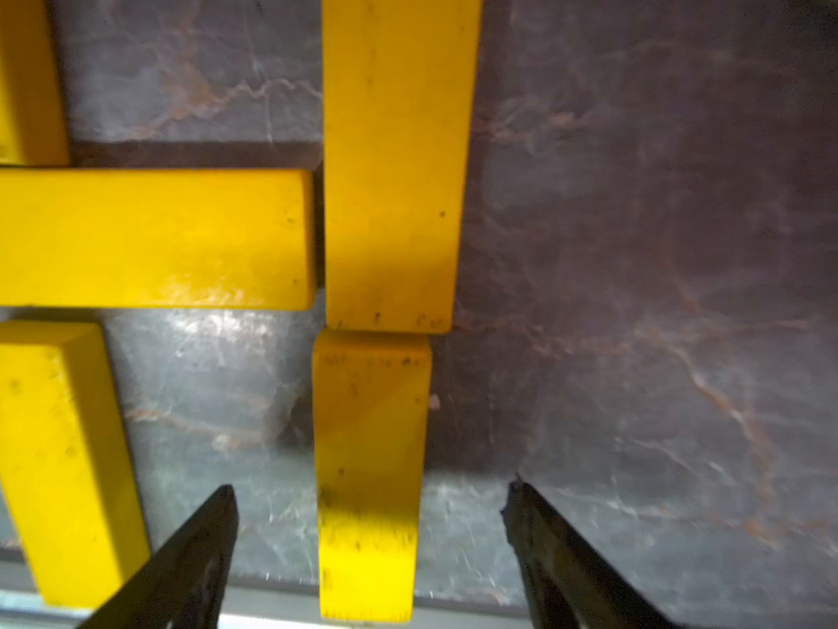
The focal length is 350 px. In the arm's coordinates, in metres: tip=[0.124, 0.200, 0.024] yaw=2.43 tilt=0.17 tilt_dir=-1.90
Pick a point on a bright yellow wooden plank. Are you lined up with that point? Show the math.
Bright yellow wooden plank: pixel (370, 425)
Going straight down, the gripper lands at: (373, 497)
Gap right in the image ≈ 0.000 m
Gap up in the image ≈ 0.022 m
Image right, in the arm's axes = (cos(yaw), sin(yaw)) = (cos(2.43), sin(2.43)) = (-0.757, 0.653)
Image up, in the arm's axes = (-sin(yaw), cos(yaw)) = (-0.653, -0.757)
Move = gap right × image right + gap up × image up = 0.000 × (-0.757, 0.653) + 0.022 × (-0.653, -0.757) = (-0.014, -0.017) m
Target = tip + move = (0.124, 0.200) + (-0.014, -0.017) = (0.110, 0.183) m
Distance to move = √((-0.014)² + (-0.017)²) = 0.022 m
Lined up (within 0.02 m)? 0.022 ≥ 0.02, so no
